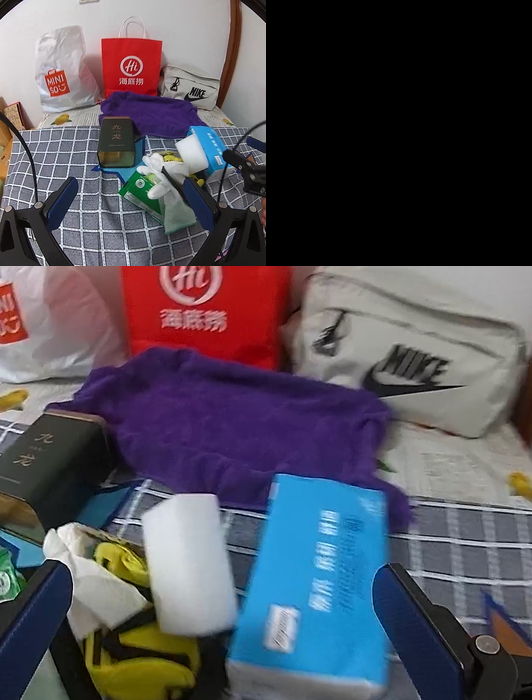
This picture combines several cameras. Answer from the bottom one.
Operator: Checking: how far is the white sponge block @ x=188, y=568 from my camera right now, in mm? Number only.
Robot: 200
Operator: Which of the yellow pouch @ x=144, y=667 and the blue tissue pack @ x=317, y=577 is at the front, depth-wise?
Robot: yellow pouch
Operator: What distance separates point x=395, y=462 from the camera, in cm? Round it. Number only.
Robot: 40
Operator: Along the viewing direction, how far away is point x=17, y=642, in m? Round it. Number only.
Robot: 0.06
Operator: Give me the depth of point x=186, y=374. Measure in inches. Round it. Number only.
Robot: 19
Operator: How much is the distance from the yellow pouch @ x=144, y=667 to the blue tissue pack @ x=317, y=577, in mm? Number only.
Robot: 113
